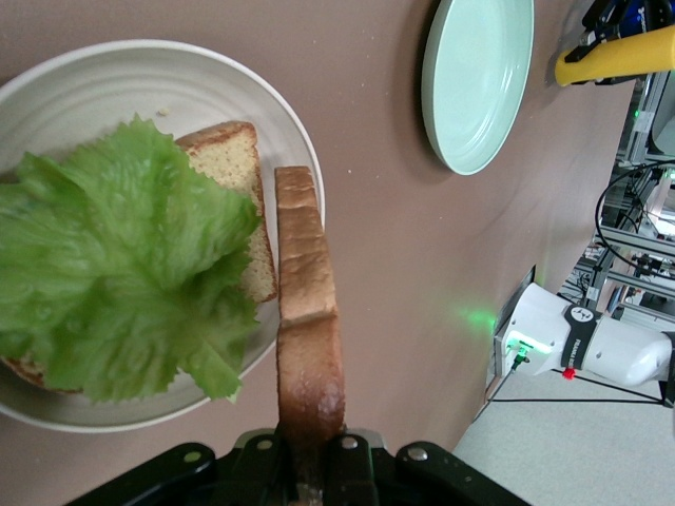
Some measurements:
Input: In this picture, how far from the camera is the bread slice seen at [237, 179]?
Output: Approximately 23.1 centimeters.
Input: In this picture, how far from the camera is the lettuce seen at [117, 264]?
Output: Approximately 17.8 centimeters.
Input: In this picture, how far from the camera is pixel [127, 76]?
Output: Approximately 18.7 centimeters.
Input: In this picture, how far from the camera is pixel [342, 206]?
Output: Approximately 33.6 centimeters.
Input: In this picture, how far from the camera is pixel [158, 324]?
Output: Approximately 18.8 centimeters.
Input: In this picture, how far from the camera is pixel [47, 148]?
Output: Approximately 17.4 centimeters.
